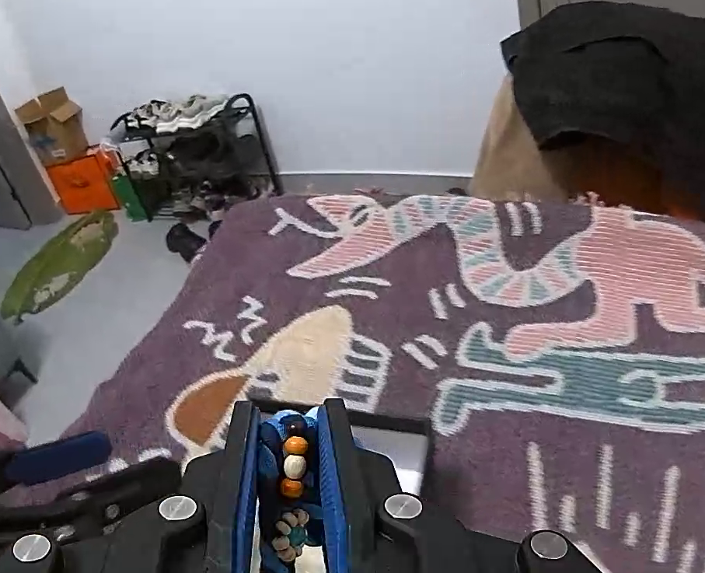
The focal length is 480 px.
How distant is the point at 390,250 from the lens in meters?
0.42

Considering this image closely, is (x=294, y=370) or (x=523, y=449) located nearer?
(x=523, y=449)

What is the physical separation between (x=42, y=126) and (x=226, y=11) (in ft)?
3.93

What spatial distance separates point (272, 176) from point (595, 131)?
162.8cm

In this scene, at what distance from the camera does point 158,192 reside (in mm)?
1990

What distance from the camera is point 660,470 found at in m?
0.23

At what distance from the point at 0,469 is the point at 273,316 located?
0.819 ft

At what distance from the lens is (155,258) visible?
72.57 inches

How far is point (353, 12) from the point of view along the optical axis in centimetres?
141.9

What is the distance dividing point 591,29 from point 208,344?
1.883 ft

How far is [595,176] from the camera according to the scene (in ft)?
1.70

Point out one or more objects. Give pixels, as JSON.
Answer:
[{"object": "box", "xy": [395, 444]}]

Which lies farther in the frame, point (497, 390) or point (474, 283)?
point (474, 283)

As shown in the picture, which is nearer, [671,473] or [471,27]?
[671,473]

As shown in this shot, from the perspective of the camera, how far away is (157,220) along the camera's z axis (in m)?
2.07

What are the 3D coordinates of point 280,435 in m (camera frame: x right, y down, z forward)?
(-0.016, 0.035, 0.109)

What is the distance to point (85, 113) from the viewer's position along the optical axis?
2.01 meters

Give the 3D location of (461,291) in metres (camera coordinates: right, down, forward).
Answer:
(0.087, 0.004, 0.377)
